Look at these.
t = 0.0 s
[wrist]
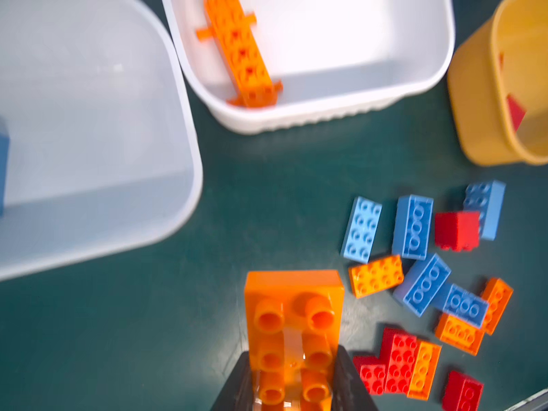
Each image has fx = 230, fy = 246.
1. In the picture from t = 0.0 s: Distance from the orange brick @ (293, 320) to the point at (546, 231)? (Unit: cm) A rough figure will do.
46 cm
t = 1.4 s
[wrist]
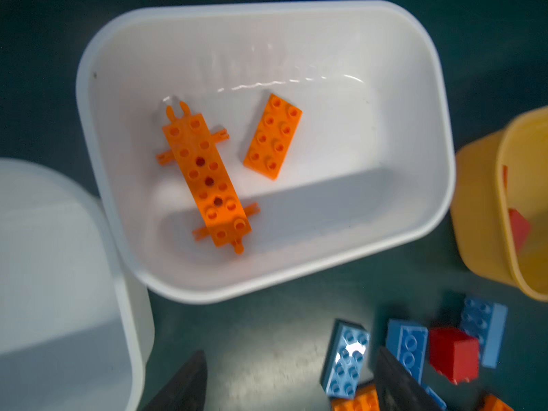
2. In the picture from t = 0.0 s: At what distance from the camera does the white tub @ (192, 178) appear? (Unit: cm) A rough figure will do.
17 cm
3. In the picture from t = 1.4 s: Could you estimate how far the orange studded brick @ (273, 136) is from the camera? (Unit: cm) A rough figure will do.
20 cm
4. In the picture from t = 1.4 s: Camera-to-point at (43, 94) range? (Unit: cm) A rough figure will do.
19 cm
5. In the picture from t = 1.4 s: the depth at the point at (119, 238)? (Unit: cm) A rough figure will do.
13 cm
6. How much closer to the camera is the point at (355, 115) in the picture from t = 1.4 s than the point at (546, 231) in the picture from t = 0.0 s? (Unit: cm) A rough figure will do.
8 cm
